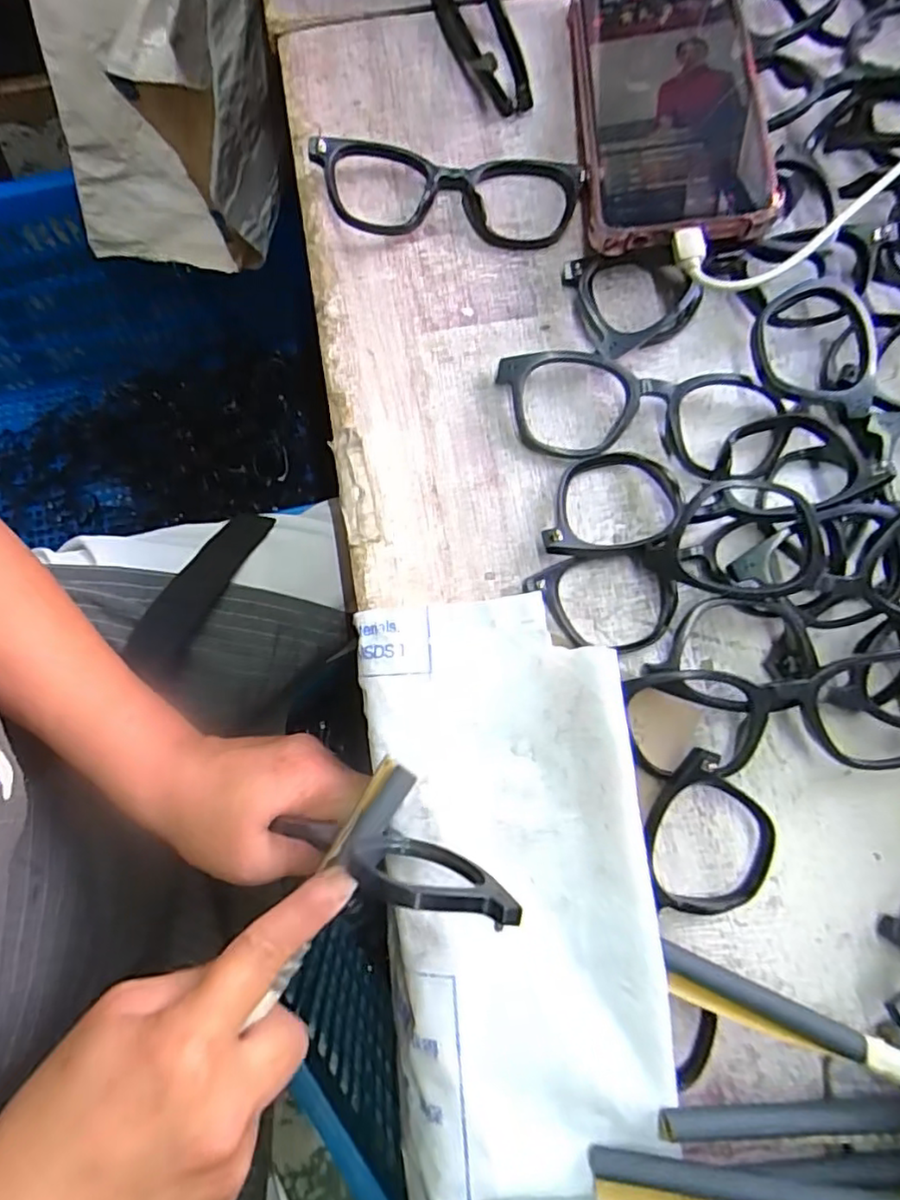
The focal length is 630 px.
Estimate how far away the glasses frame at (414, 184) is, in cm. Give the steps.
Endpoints: (308, 158), (582, 190)
Real span ~ 13.6 cm
Span in pixels = sqrt((582 - 308)**2 + (190 - 158)**2) = 276 px
Distance from the camera = focal length * real span / span in pixels = 630 * 13.6 / 276 = 31.0 cm
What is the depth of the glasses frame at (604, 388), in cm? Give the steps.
Endpoints: (494, 375), (783, 411)
Real span ~ 13.4 cm
Span in pixels = sqrt((783 - 494)**2 + (411 - 375)**2) = 291 px
Distance from the camera = focal length * real span / span in pixels = 630 * 13.4 / 291 = 29.0 cm
